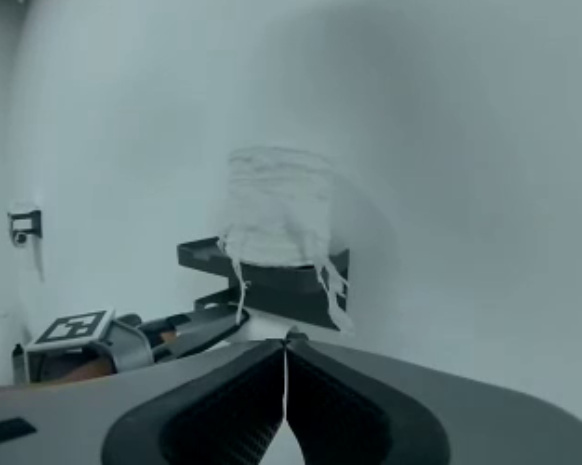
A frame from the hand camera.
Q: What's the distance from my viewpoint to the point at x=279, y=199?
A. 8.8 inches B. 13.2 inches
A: A. 8.8 inches
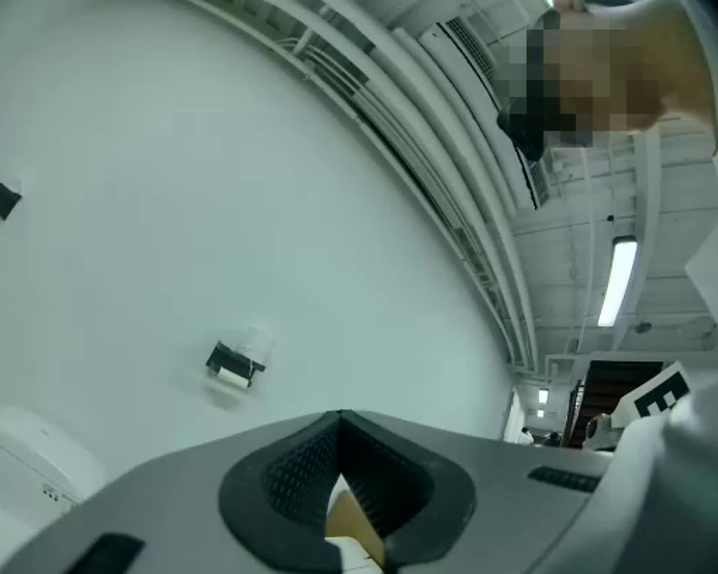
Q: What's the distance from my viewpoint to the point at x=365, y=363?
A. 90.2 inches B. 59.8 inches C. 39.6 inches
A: C. 39.6 inches
